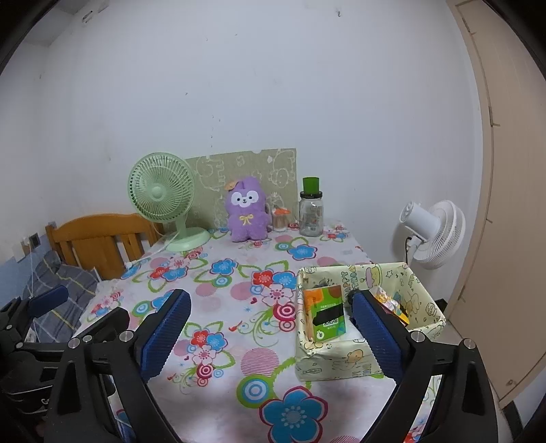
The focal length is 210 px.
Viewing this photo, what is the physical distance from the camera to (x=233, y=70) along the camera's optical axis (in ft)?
1.925

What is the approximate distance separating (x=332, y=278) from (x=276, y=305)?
0.132m

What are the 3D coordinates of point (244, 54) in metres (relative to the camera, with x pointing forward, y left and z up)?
(0.560, 0.098, 0.658)

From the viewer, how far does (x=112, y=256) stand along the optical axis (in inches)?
32.75

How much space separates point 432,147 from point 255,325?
3.260ft

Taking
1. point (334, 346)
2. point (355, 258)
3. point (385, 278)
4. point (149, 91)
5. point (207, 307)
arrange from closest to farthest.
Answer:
point (334, 346) → point (385, 278) → point (207, 307) → point (355, 258) → point (149, 91)

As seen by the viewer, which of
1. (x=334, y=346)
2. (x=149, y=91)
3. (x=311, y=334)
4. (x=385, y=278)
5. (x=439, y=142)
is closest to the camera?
(x=334, y=346)

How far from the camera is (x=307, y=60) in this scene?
57.3cm

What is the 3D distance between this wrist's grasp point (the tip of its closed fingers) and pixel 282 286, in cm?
33.7

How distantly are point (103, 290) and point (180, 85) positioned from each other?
82.5 cm

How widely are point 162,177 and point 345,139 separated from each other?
638 millimetres

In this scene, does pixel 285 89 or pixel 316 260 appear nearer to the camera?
pixel 316 260

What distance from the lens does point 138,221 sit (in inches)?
29.93

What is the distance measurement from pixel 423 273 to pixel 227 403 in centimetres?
116.9

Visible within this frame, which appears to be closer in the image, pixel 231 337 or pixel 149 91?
pixel 231 337

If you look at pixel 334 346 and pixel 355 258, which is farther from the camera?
pixel 355 258

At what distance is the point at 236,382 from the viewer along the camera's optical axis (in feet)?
0.803

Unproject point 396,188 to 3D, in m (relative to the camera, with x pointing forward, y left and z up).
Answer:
(0.763, -0.528, 0.190)

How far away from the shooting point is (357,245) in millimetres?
602

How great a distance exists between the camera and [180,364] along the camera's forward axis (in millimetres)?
269

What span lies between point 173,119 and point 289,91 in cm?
44.2

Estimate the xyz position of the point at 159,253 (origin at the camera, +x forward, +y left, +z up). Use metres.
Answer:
(0.643, 0.380, -0.068)

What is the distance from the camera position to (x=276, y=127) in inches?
26.88

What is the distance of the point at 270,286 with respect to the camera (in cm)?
45.9

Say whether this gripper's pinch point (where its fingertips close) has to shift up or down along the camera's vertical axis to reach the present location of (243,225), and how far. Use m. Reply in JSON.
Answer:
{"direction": "up", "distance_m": 0.061}

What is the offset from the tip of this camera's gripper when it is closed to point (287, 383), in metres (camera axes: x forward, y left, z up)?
(0.111, -0.021, -0.174)

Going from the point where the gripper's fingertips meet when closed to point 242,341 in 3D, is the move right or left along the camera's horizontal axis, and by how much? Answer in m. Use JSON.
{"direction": "left", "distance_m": 0.050}
